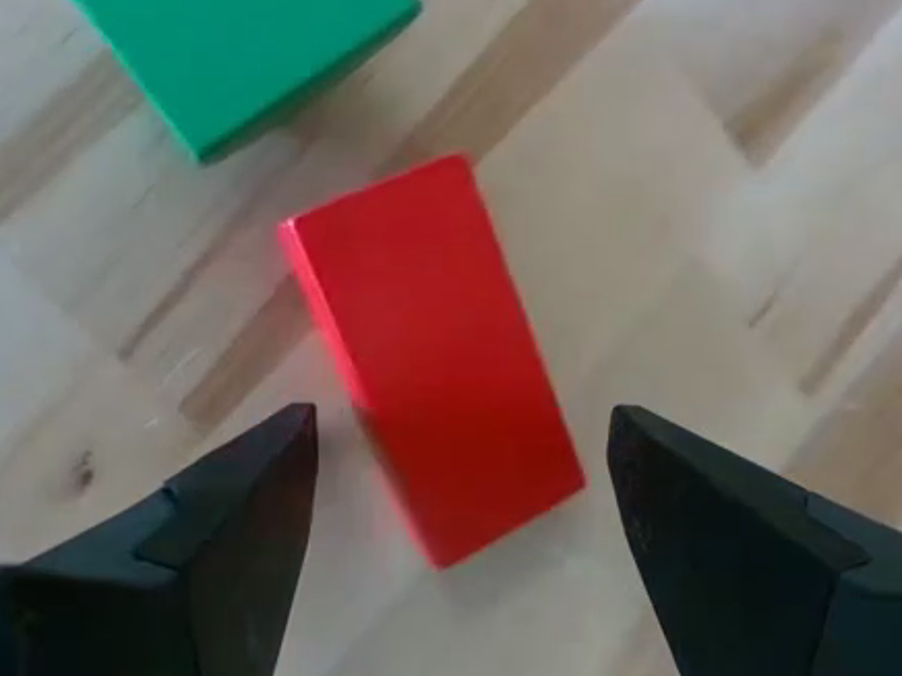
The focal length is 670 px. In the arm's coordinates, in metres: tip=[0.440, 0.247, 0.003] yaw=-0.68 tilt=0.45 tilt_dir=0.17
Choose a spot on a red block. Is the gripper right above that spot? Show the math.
Red block: pixel (435, 383)
Going straight down, the gripper lands at: (476, 439)
Gap right in the picture ≈ -0.009 m
Gap up in the picture ≈ 0.011 m
Picture right, in the arm's axes = (cos(yaw), sin(yaw)) = (cos(-0.68), sin(-0.68)) = (0.778, -0.629)
Picture up, in the arm's axes = (-sin(yaw), cos(yaw)) = (0.629, 0.778)
Move = gap right × picture right + gap up × picture up = -0.009 × (0.778, -0.629) + 0.011 × (0.629, 0.778) = (0.000, 0.014) m
Target = tip + move = (0.440, 0.247) + (0.000, 0.014) = (0.440, 0.261) m
Length of the move = √(0.000² + 0.014²) = 0.014 m
Lined up (within 0.02 m)? 0.014 < 0.02, so yes
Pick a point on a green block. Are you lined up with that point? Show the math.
Green block: pixel (234, 29)
Going straight down, the gripper lands at: (476, 439)
Gap right in the picture ≈ -0.039 m
Gap up in the picture ≈ 0.059 m
Picture right, in the arm's axes = (cos(yaw), sin(yaw)) = (cos(-0.68), sin(-0.68)) = (0.778, -0.629)
Picture up, in the arm's axes = (-sin(yaw), cos(yaw)) = (0.629, 0.778)
Move = gap right × picture right + gap up × picture up = -0.039 × (0.778, -0.629) + 0.059 × (0.629, 0.778) = (0.007, 0.070) m
Target = tip + move = (0.440, 0.247) + (0.007, 0.070) = (0.447, 0.317) m
Length of the move = √(0.007² + 0.070²) = 0.070 m
Lined up (within 0.02 m)? 0.070 ≥ 0.02, so no
